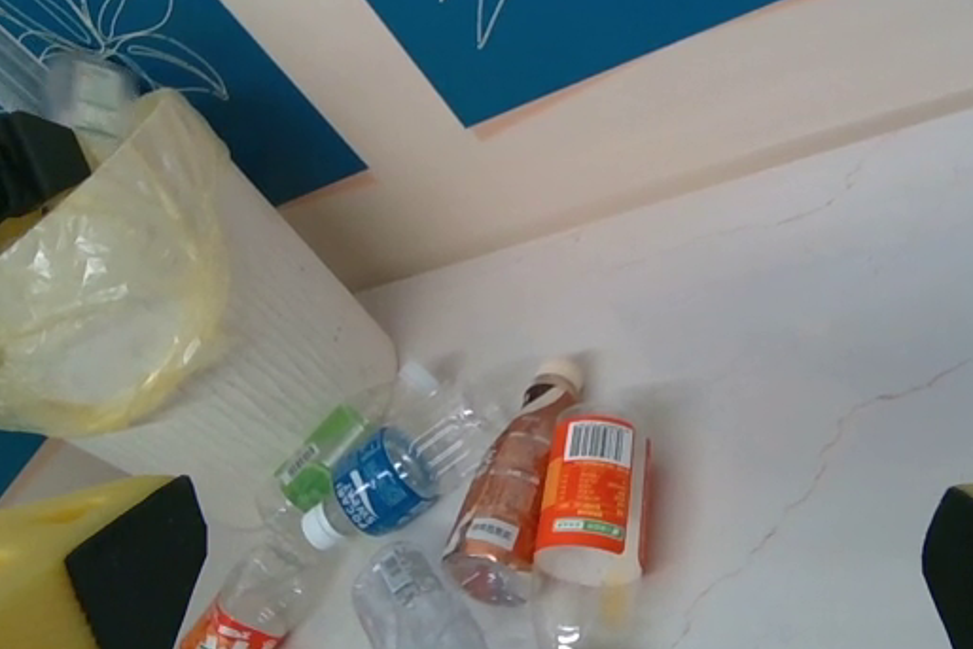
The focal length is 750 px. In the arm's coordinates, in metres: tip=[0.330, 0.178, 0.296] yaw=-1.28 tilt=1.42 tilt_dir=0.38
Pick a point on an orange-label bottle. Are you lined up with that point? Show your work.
Orange-label bottle: at (587, 487)
Going straight down, the gripper lands: below the picture
Gap right in the picture ≈ -0.120 m
Gap up in the picture ≈ 0.184 m
Picture right, in the arm's axes = (cos(yaw), sin(yaw)) = (cos(-1.28), sin(-1.28)) = (0.287, -0.958)
Picture up, in the arm's axes = (-sin(yaw), cos(yaw)) = (0.958, 0.287)
Move = gap right * picture right + gap up * picture up = -0.120 * (0.287, -0.958) + 0.184 * (0.958, 0.287) = (0.142, 0.168) m
Target = tip + move = (0.330, 0.178) + (0.142, 0.168) = (0.472, 0.346) m
Distance to move = sqrt(0.142^2 + 0.168^2) = 0.220 m
Lined up (within 0.02 m)? 0.220 >= 0.02, so no
